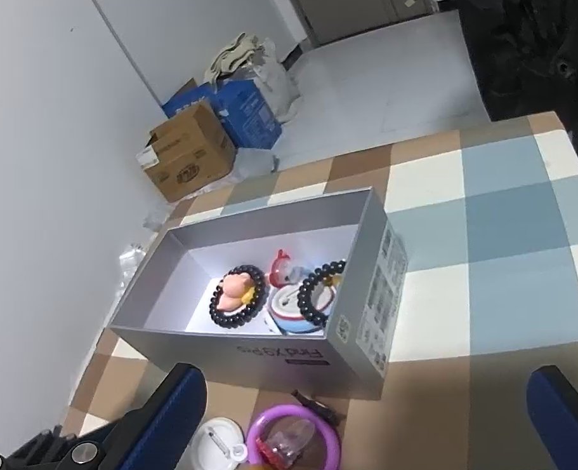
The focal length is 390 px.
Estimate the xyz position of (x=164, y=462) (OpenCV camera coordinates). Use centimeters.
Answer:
(-3.2, 5.2, 7.8)

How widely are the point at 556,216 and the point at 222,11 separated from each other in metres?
2.039

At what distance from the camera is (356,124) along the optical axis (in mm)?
1368

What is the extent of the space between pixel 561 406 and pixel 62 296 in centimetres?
119.1

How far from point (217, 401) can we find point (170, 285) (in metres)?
0.105

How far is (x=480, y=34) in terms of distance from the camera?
1.280ft

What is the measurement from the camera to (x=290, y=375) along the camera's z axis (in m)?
0.193

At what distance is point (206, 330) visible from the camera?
295mm

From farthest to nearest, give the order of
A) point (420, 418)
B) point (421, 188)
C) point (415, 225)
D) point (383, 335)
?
1. point (421, 188)
2. point (415, 225)
3. point (383, 335)
4. point (420, 418)

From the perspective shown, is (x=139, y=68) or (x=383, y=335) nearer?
(x=383, y=335)

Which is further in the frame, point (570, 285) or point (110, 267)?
point (110, 267)

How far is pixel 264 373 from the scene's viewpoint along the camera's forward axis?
0.663 feet

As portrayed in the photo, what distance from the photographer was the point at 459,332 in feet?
0.616

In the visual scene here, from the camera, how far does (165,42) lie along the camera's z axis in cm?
145.4

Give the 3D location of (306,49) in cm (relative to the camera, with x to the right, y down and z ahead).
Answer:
(7.5, -127.5, 249.8)

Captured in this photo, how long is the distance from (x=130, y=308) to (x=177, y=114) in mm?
1281

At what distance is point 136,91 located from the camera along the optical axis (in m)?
1.310

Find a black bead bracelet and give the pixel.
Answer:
(237, 296)

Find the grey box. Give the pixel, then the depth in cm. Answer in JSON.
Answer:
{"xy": [256, 349], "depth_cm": 18.1}
